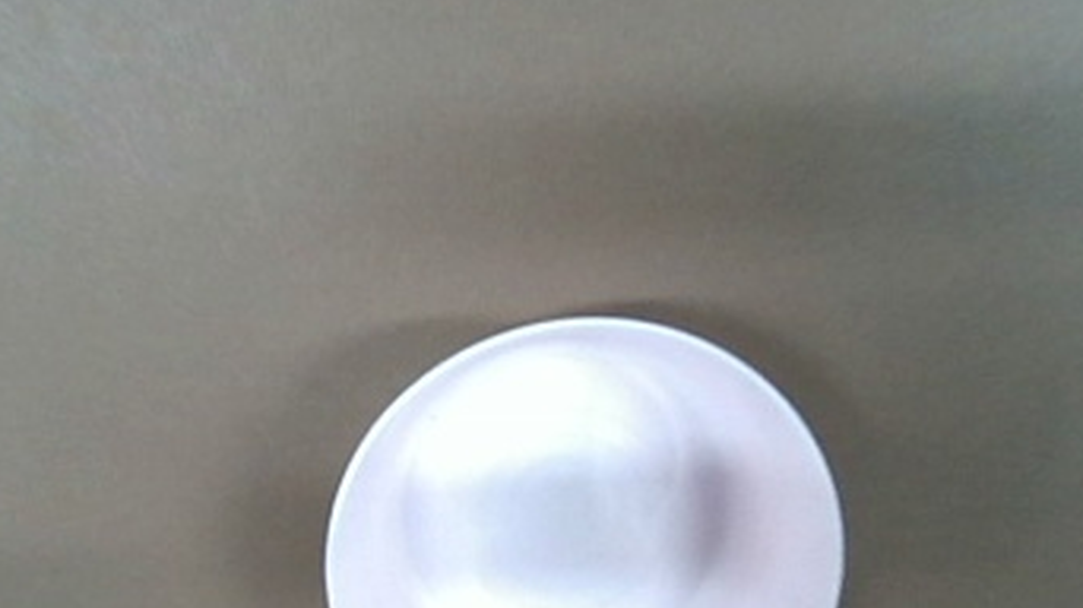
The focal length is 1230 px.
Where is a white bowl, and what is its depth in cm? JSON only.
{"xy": [587, 555], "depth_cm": 31.8}
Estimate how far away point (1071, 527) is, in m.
0.32
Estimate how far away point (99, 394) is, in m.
0.31
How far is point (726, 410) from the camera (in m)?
0.29
